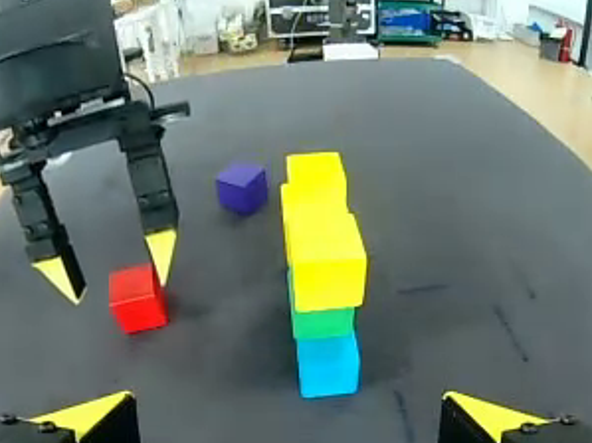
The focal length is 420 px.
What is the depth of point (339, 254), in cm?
16.8
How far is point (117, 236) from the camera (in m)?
0.33
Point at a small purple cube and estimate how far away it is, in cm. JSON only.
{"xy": [242, 190], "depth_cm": 32.7}
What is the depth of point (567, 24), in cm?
342.7
